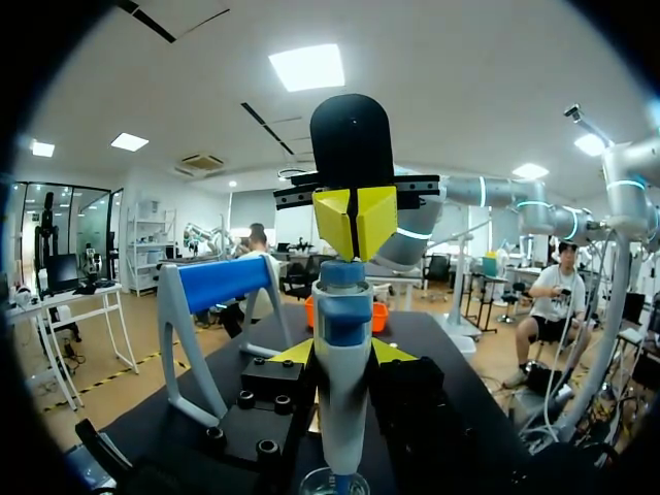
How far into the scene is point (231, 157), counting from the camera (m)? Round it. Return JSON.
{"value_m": 3.4}
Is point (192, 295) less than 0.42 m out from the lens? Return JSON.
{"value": true}
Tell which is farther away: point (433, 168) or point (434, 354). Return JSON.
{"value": "point (433, 168)"}
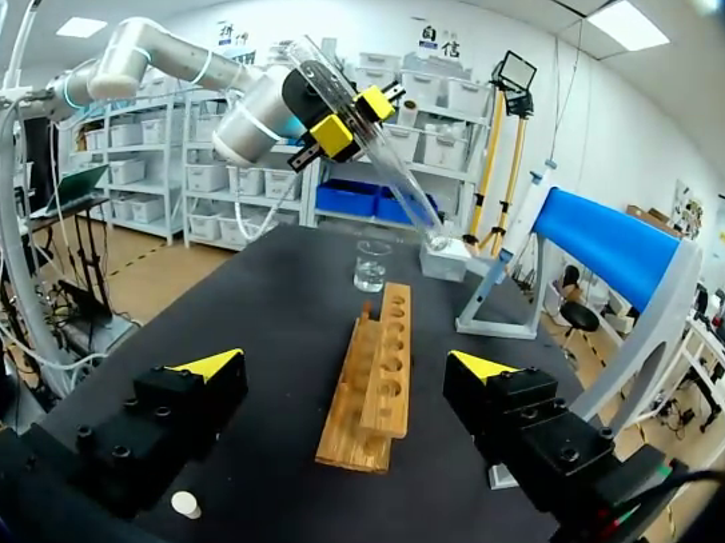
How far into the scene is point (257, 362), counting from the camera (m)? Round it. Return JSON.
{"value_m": 0.3}
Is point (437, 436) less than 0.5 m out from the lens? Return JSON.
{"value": true}
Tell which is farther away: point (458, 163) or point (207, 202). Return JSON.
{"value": "point (207, 202)"}
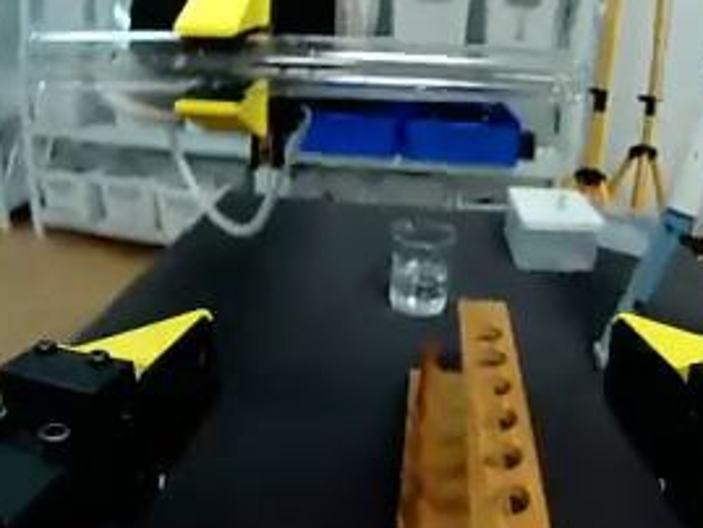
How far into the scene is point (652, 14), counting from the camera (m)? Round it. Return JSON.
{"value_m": 2.0}
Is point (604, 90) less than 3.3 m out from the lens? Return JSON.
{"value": true}
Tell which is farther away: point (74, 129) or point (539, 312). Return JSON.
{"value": "point (74, 129)"}
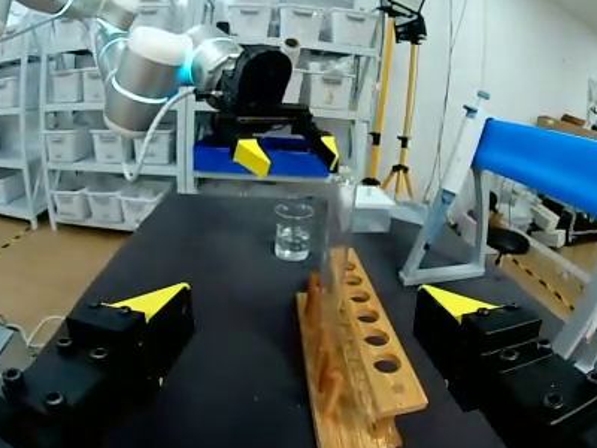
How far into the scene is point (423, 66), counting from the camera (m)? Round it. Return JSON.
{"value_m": 2.2}
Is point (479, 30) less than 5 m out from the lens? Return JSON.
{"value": true}
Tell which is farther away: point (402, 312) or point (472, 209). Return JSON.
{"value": "point (472, 209)"}
